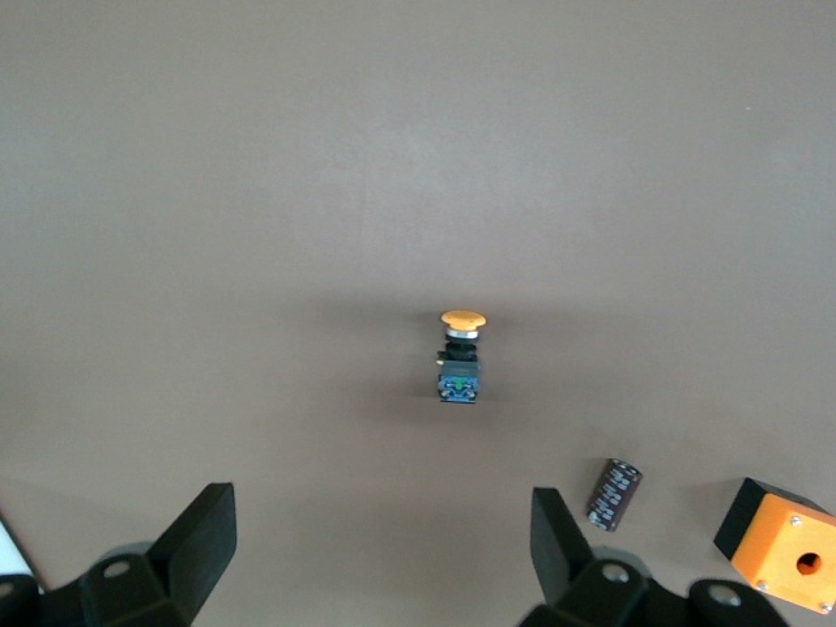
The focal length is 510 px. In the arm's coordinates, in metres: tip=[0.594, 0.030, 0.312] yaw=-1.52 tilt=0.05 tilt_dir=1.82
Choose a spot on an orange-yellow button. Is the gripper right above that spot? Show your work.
Orange-yellow button: pixel (459, 349)
Spot straight below the gripper: (421, 337)
Error right in the image ≈ 0.034 m
Error up in the image ≈ -0.008 m
Image right, in the arm's axes = (cos(yaw), sin(yaw)) = (cos(-1.52), sin(-1.52)) = (0.051, -0.999)
Image up, in the arm's axes = (-sin(yaw), cos(yaw)) = (0.999, 0.051)
Move = error right * image right + error up * image up = 0.034 * (0.051, -0.999) + (-0.008) * (0.999, 0.051) = (-0.006, -0.034) m
Target = tip + move = (0.594, 0.030) + (-0.006, -0.034) = (0.588, -0.004) m
Distance to move = sqrt((-0.006)^2 + (-0.034)^2) = 0.035 m
Lined up (within 0.02 m)? 0.035 >= 0.02, so no
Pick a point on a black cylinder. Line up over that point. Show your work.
Black cylinder: pixel (613, 493)
Spot straight below the gripper: (421, 337)
Error right in the image ≈ 0.177 m
Error up in the image ≈ -0.144 m
Image right, in the arm's axes = (cos(yaw), sin(yaw)) = (cos(-1.52), sin(-1.52)) = (0.051, -0.999)
Image up, in the arm's axes = (-sin(yaw), cos(yaw)) = (0.999, 0.051)
Move = error right * image right + error up * image up = 0.177 * (0.051, -0.999) + (-0.144) * (0.999, 0.051) = (-0.135, -0.184) m
Target = tip + move = (0.594, 0.030) + (-0.135, -0.184) = (0.459, -0.154) m
Distance to move = sqrt((-0.135)^2 + (-0.184)^2) = 0.228 m
Lined up already (within 0.02 m)? 0.228 >= 0.02, so no
